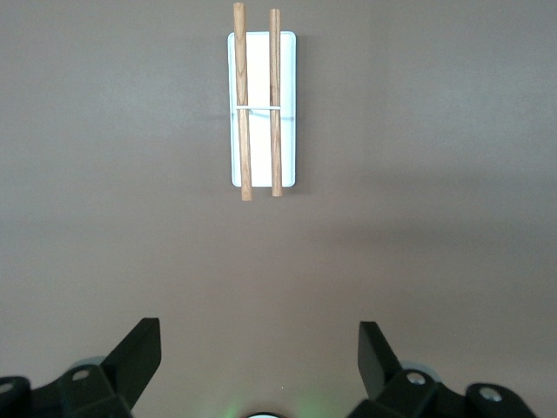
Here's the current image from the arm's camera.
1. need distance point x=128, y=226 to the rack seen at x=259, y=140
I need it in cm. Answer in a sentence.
The distance of point x=128, y=226 from the rack seen at x=259, y=140 is about 28.4 cm.
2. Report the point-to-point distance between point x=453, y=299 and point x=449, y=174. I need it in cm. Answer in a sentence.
A string stretched from point x=453, y=299 to point x=449, y=174 would measure 22.6 cm.
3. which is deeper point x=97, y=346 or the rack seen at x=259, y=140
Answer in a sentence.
Ranking point x=97, y=346 and the rack seen at x=259, y=140 by depth, the farther comes out as point x=97, y=346.
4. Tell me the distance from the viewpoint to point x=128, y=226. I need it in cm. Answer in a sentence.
Point x=128, y=226 is at a depth of 60.4 cm.
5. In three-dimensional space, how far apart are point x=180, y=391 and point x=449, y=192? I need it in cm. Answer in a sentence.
The distance of point x=180, y=391 from point x=449, y=192 is about 63.5 cm.
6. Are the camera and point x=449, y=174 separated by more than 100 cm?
no
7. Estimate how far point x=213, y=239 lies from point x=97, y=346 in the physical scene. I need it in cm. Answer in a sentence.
Point x=213, y=239 lies at a distance from point x=97, y=346 of about 32.9 cm.
